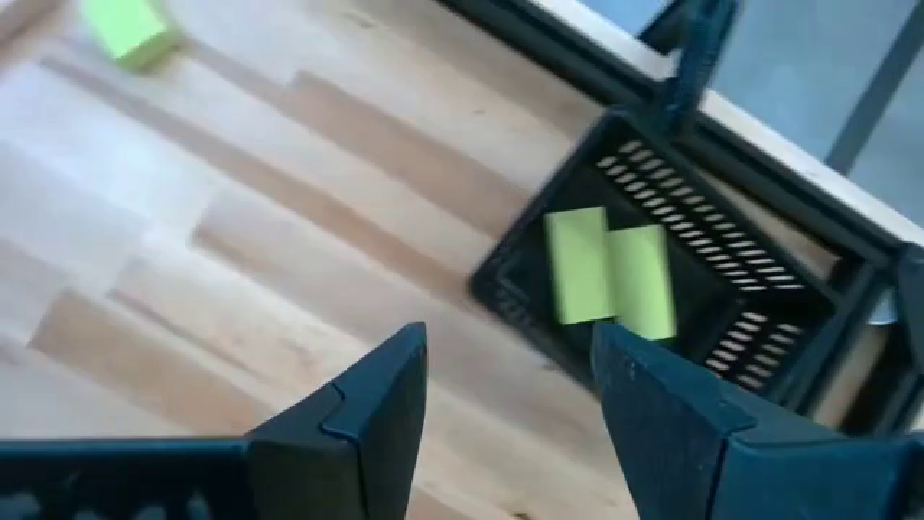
Estimate the physical length of the light green block at 575,228 from the picture. (Unit: m) -> 0.059 m
What's the grasp width for the light green block at 575,228? (Unit: m) -> 0.030 m
